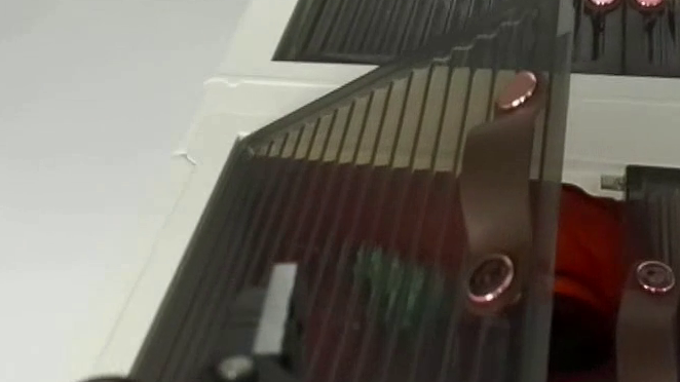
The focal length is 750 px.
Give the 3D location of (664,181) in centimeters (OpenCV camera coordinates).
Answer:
(15.5, -0.5, 35.4)

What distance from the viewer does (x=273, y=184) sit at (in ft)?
1.321

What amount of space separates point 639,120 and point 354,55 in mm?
180

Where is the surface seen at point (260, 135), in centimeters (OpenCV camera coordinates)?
(-4.4, -3.1, 42.6)

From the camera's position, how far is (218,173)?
419mm

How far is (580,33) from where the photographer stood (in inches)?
17.57

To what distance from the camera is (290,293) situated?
14.4 centimetres

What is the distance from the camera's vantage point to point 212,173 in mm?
420

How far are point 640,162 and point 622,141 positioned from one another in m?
0.015

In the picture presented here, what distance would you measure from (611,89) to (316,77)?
0.563 feet

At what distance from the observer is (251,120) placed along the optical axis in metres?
0.439

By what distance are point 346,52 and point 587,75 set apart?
0.147 m

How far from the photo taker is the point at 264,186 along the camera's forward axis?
0.403m

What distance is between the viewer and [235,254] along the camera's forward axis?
380 millimetres

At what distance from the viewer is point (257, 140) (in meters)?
0.425

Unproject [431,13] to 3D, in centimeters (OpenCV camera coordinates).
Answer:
(6.0, -11.5, 49.0)
